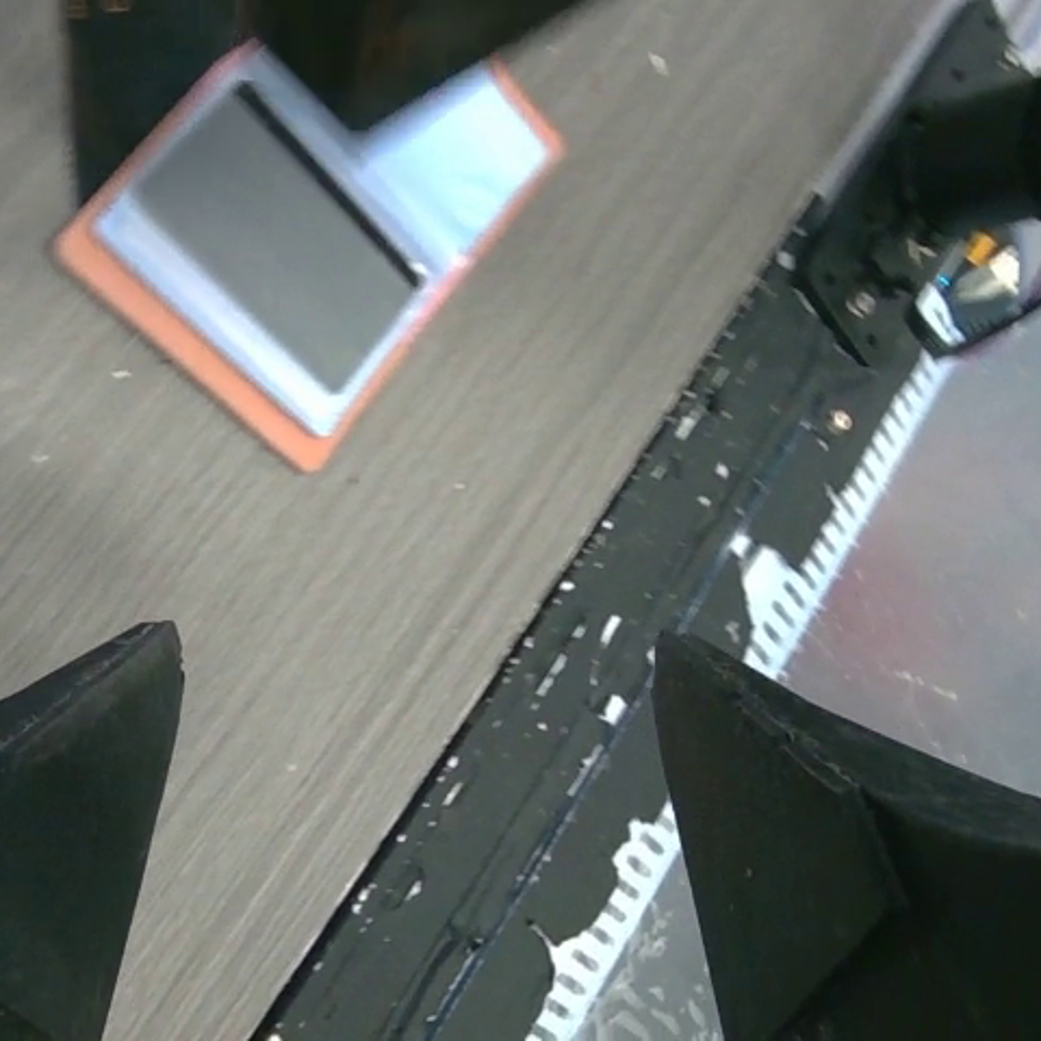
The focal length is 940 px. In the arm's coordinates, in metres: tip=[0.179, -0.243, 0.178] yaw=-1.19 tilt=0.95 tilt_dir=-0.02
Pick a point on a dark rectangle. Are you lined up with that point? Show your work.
Dark rectangle: at (241, 196)
Spot straight below the gripper: (164, 568)
Error right in the picture ≈ 0.021 m
Error up in the picture ≈ 0.115 m
Picture right, in the arm's axes = (cos(yaw), sin(yaw)) = (cos(-1.19), sin(-1.19)) = (0.372, -0.928)
Picture up, in the arm's axes = (-sin(yaw), cos(yaw)) = (0.928, 0.372)
Move = error right · picture right + error up · picture up = 0.021 · (0.372, -0.928) + 0.115 · (0.928, 0.372) = (0.115, 0.023) m
Target = tip + move = (0.179, -0.243) + (0.115, 0.023) = (0.294, -0.220) m
Distance to move = √(0.115² + 0.023²) = 0.117 m
Lined up (within 0.02 m)? 0.117 ≥ 0.02, so no
